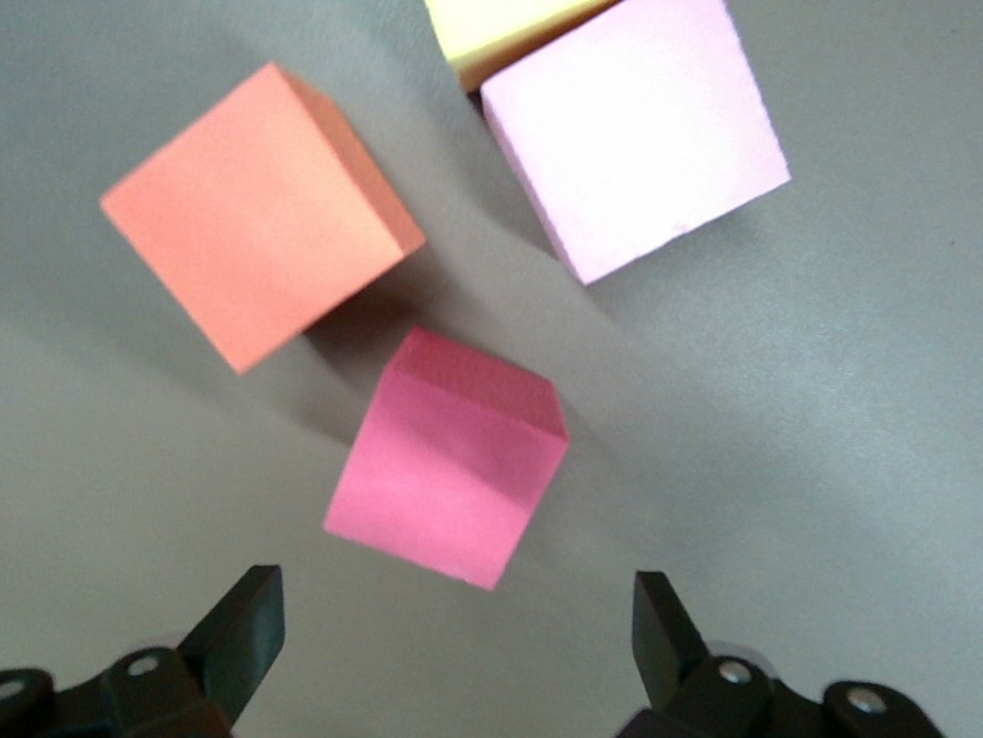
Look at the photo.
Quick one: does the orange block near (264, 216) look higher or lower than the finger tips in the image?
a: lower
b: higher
b
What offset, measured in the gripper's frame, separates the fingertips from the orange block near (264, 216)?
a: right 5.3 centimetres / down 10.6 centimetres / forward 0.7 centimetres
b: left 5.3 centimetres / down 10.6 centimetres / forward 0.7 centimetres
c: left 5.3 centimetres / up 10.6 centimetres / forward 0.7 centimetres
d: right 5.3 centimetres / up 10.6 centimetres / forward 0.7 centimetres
c
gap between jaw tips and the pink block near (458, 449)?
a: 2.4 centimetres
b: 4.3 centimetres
b
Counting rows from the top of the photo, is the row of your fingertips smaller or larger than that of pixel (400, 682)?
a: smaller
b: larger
a
